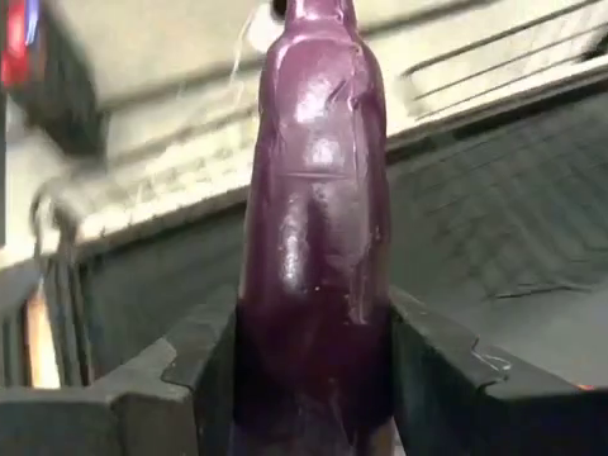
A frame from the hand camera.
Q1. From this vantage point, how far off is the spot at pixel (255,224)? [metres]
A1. 0.093 m

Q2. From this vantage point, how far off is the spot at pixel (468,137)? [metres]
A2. 0.474 m

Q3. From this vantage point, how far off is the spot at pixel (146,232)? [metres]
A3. 0.418 m

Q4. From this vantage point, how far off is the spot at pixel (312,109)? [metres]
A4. 0.096 m

